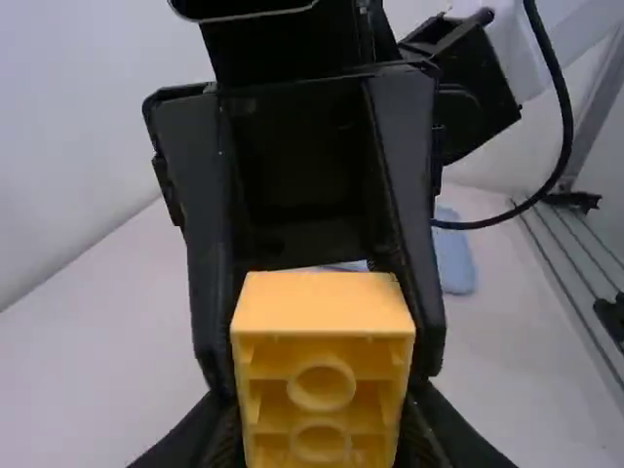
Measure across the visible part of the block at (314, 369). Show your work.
True size ≈ 3.2 cm
Edge pixels: (234, 369), (409, 369)
Size in the image = 409 - 234 = 175 px
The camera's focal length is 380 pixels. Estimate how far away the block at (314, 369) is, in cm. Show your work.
Depth = focal length × true size / size in the image = 380 × 3.2 / 175 = 6.9 cm
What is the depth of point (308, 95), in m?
0.12
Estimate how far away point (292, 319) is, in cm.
6.8
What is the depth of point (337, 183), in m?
0.13
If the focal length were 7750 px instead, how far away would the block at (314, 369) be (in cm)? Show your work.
Depth = focal length × true size / size in the image = 7750 × 3.2 / 175 = 141.7 cm
